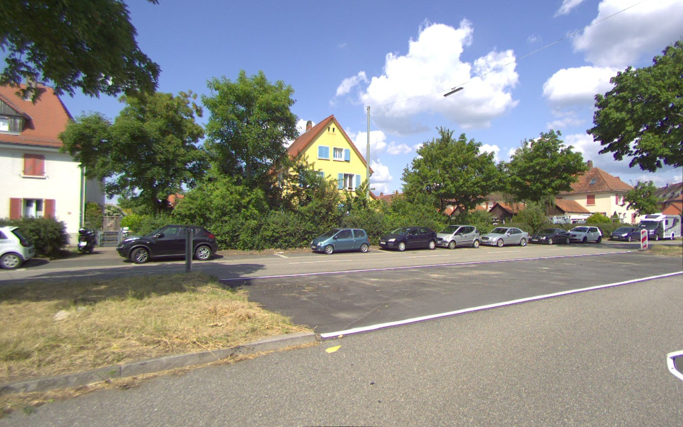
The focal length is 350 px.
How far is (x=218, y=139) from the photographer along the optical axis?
1947 cm

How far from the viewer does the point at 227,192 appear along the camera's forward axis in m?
19.4

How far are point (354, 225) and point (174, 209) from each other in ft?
36.3

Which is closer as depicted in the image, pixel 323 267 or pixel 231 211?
pixel 323 267

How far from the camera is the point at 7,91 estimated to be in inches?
228

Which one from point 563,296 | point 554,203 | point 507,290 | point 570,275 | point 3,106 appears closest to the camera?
point 563,296

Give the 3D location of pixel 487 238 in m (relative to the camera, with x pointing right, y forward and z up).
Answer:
(10.82, 26.52, -1.61)

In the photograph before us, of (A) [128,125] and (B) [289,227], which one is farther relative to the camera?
(B) [289,227]

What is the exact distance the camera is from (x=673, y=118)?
20.2 m

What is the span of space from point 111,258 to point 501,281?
15297 mm

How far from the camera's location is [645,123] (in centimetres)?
2181

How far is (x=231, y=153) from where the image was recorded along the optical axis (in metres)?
21.5

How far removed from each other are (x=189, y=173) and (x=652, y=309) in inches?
741

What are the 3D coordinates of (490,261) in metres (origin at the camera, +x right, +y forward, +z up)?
(5.47, 13.09, -1.63)

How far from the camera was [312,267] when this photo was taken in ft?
37.8

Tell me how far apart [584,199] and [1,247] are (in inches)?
2593

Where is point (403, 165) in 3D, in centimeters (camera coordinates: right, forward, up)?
(520, 3057, 419)

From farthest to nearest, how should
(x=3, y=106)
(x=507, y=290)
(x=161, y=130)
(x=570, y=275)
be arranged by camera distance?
(x=3, y=106), (x=161, y=130), (x=570, y=275), (x=507, y=290)

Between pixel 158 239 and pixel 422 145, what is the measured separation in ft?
70.5

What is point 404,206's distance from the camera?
84.4ft

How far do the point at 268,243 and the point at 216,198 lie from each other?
12.2 ft

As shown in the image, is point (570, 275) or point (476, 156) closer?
point (570, 275)

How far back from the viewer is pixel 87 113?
55.9ft
